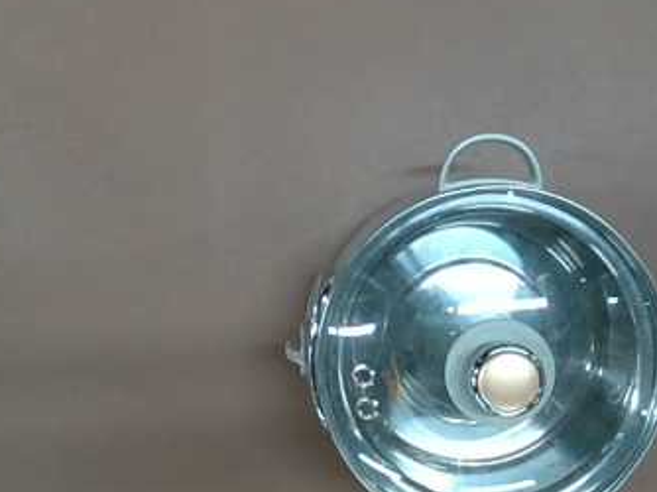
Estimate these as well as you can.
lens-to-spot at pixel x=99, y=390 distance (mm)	646
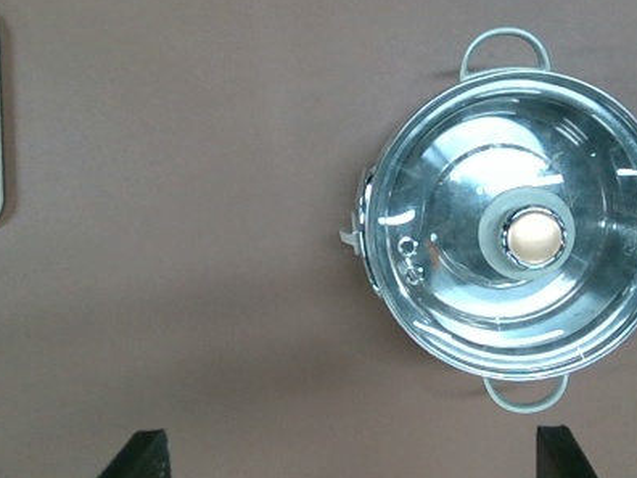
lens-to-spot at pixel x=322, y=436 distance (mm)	639
